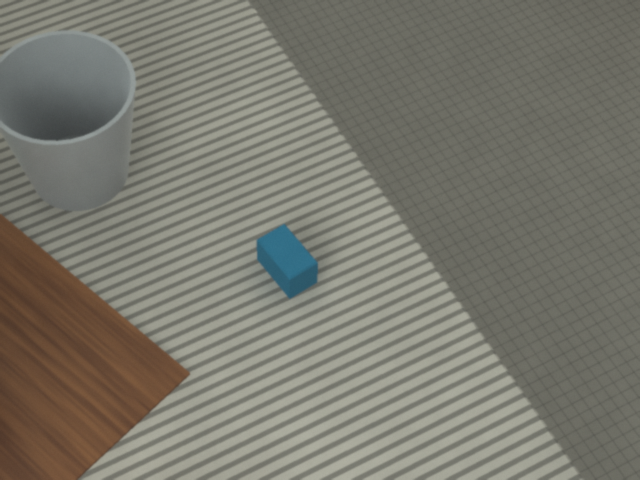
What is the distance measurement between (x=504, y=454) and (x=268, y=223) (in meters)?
0.214

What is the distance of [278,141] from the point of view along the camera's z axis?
851 mm

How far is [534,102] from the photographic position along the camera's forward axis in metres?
2.021

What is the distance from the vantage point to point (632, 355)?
1765mm

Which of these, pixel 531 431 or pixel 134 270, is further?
pixel 134 270

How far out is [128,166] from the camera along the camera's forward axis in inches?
32.35

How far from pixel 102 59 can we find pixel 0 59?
0.207ft

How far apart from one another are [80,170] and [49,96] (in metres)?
0.076

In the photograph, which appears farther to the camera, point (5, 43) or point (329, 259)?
point (5, 43)

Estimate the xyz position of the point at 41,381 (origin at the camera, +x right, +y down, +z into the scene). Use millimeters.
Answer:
(-166, 84, 743)

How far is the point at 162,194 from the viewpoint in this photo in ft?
2.703

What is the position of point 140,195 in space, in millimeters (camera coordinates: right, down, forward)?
(-118, -29, 823)

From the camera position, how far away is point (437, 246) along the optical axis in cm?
186.1

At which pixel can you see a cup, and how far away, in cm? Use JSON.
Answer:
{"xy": [67, 106], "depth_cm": 82.6}

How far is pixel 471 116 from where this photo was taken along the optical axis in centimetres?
200.2

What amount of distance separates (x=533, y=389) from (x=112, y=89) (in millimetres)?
1067

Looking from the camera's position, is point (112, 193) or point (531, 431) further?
point (112, 193)

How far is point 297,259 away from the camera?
0.768m
